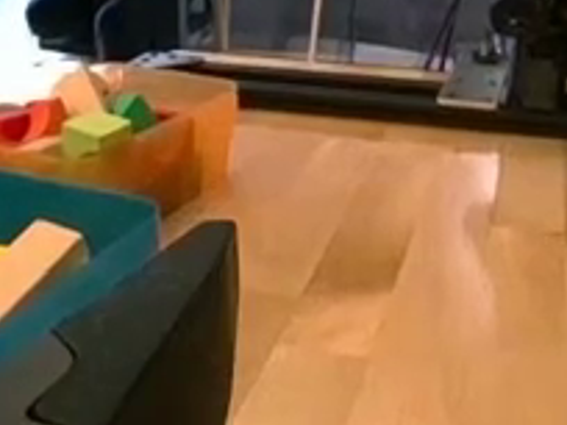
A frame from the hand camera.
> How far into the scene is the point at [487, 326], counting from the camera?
About 0.469 meters.
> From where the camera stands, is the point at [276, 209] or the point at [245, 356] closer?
Pretty sure it's the point at [245, 356].
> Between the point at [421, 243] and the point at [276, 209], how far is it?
approx 0.101 meters
